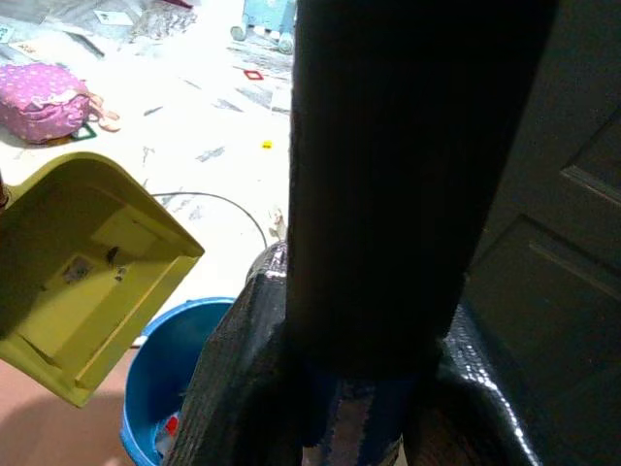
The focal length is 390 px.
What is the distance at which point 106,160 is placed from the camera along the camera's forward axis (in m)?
0.490

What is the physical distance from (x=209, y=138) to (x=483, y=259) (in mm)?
1004

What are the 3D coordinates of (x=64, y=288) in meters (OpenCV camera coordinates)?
(-0.337, 0.080, 0.541)

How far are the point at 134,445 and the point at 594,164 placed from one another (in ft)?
2.203

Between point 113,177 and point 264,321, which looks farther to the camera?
point 113,177

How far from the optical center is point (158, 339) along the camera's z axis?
2.137 ft

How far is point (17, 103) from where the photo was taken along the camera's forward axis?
1.015 m

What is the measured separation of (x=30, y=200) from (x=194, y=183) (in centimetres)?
69.6

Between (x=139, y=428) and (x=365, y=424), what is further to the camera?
(x=139, y=428)

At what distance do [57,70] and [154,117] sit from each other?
290 millimetres

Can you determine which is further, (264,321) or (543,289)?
(543,289)

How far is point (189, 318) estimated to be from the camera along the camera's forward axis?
0.670 meters

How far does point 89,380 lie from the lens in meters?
0.531

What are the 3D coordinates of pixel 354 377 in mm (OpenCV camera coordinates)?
(7, 22, 59)

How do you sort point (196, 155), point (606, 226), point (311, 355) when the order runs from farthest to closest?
point (196, 155), point (606, 226), point (311, 355)

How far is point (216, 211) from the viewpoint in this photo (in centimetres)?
111.0

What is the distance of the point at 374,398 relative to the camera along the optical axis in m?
0.061

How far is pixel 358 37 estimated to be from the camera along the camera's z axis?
2.13 inches

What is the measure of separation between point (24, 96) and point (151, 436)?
0.929m

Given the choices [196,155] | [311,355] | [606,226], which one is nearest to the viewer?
[311,355]

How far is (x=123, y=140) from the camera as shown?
121.0 cm

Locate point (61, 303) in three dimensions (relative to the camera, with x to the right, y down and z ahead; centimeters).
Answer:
(-33.8, 9.9, 53.7)
